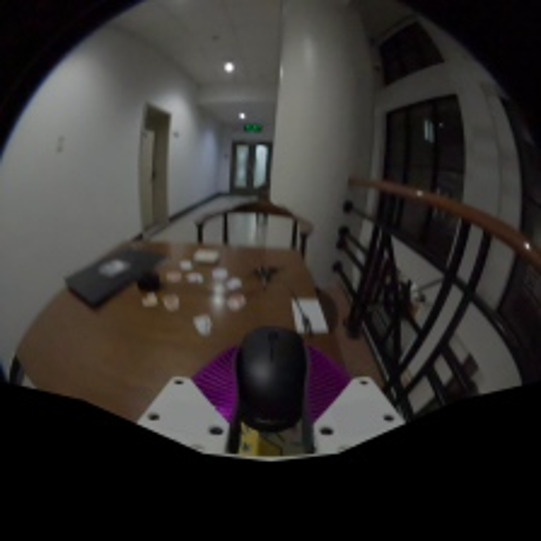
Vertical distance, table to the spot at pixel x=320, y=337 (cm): 0.0
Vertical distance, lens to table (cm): 26.0
